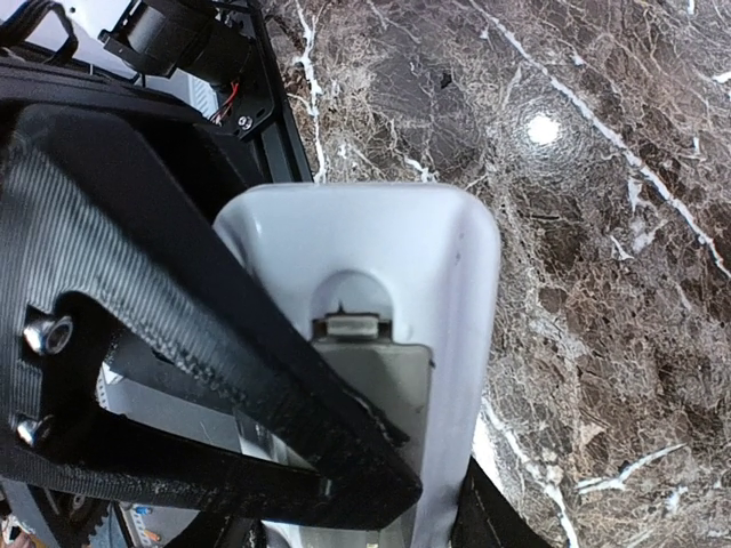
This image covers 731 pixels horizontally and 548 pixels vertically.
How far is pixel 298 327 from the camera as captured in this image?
57 millimetres

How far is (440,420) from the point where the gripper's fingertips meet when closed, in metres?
0.044

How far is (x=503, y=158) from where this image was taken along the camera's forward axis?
0.230 metres

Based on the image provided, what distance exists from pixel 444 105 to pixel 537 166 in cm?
7.9

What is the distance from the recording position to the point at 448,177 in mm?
249

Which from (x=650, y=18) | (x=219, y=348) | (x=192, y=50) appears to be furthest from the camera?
(x=192, y=50)

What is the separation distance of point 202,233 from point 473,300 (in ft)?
0.128

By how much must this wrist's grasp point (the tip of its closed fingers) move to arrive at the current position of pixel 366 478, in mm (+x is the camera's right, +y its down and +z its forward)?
(2, -18, -34)

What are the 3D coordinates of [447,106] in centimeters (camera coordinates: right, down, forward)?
(6.4, -11.7, 25.1)

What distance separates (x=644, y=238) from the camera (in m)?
0.182

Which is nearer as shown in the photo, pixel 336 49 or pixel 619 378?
pixel 619 378

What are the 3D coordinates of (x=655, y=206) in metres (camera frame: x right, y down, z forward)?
(0.174, -0.040, 0.179)

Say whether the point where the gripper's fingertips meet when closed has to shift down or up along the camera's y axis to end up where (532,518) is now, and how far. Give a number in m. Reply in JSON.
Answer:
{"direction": "down", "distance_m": 0.106}

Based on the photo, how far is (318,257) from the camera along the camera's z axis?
55 mm

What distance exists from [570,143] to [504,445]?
19.3cm

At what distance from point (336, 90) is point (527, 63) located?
156mm

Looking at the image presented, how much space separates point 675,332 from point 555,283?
0.081 m

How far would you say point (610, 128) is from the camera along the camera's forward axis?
0.193 m

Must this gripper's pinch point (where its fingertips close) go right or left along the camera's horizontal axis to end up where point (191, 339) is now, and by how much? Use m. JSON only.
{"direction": "left", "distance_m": 0.020}

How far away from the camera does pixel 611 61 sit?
0.191 m

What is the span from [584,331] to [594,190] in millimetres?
84

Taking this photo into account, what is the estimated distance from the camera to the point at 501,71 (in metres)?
0.231

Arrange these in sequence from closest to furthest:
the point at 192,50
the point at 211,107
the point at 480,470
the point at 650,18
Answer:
the point at 480,470, the point at 650,18, the point at 192,50, the point at 211,107

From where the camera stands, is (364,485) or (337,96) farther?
(337,96)

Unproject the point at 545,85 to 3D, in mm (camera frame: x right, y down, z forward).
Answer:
(125, -124, 215)

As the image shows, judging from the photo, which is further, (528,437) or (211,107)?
(211,107)

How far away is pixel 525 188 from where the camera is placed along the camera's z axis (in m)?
0.222
